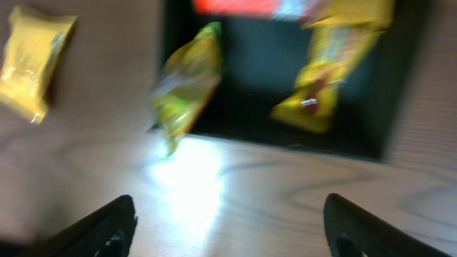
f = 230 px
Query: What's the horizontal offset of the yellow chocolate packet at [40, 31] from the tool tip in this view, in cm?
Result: That's 19.8 centimeters to the left.
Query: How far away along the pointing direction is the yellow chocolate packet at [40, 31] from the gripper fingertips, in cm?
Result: It's 18.9 centimeters.
